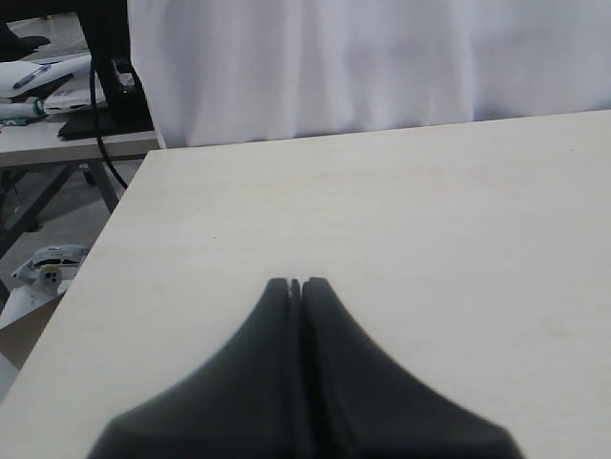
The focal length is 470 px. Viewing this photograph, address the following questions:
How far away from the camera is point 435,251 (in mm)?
432

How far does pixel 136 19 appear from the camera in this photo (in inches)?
22.11

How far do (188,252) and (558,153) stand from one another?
1.471ft

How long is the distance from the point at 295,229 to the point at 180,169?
221 millimetres

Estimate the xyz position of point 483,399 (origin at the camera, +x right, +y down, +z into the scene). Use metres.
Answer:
(0.114, 0.121, 0.302)

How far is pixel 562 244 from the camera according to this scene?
42.8cm

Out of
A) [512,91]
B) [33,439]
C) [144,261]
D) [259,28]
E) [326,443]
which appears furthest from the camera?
[512,91]

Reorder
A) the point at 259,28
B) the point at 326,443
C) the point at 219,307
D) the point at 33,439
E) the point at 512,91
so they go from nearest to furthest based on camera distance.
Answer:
the point at 326,443, the point at 33,439, the point at 219,307, the point at 259,28, the point at 512,91

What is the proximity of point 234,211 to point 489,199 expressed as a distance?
0.275 meters

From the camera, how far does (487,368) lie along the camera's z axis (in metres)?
0.321

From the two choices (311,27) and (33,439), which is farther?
(311,27)

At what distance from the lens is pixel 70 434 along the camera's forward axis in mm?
306

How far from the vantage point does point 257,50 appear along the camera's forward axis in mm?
595

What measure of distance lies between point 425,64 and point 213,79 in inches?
11.03

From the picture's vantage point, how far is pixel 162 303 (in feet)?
1.327

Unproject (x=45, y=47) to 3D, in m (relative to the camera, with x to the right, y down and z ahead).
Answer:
(-0.754, -0.469, 1.385)

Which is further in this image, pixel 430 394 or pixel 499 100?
pixel 499 100

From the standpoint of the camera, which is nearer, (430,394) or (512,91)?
(430,394)

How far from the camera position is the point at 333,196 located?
53.1 cm

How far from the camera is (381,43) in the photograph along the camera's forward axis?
0.605 meters

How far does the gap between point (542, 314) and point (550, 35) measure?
0.428 metres

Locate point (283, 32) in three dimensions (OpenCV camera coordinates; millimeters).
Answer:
(-26, -216, 584)

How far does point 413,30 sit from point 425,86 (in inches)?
3.07
